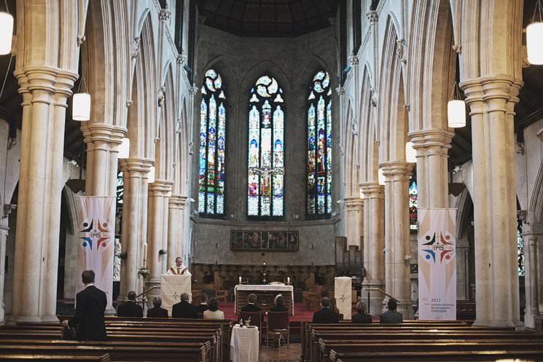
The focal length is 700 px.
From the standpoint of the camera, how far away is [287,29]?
37.7 metres

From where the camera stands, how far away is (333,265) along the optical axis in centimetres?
3391

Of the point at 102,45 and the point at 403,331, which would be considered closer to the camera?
the point at 403,331

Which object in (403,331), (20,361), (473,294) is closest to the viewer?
(20,361)

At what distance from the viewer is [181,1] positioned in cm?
2688

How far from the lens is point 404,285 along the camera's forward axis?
61.1 ft

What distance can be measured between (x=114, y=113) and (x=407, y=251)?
342 inches

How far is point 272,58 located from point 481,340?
30860mm

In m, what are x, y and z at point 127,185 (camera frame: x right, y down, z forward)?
(-4.11, 0.12, 19.81)

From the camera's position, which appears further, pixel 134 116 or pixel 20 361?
pixel 134 116

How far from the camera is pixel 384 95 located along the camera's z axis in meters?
21.0

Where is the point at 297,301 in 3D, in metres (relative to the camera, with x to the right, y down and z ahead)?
(1.19, 5.48, 31.48)

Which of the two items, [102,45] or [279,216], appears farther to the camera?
[279,216]

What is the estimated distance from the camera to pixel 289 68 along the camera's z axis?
37438 millimetres

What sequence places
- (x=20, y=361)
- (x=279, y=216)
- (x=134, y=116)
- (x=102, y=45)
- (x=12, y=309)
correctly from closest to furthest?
(x=20, y=361) < (x=12, y=309) < (x=102, y=45) < (x=134, y=116) < (x=279, y=216)

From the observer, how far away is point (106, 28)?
15445 millimetres

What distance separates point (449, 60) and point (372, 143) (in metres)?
9.37

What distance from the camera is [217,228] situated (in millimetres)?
35406

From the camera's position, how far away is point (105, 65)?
614 inches

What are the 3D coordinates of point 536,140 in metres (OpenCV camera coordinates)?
(7.07, -1.07, 18.53)

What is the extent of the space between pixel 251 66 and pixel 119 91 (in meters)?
21.8

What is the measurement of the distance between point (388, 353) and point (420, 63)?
1093 cm

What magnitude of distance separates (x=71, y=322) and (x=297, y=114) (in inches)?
1178
